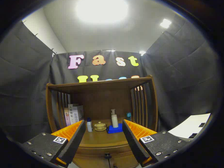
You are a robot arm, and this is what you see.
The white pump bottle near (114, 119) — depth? Approximately 55.2 cm.
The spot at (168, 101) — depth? Approximately 89.6 cm.
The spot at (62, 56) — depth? Approximately 110.8 cm.
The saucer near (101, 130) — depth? Approximately 48.8 cm.
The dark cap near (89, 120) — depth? Approximately 49.7 cm.
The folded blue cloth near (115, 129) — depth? Approximately 49.9 cm.
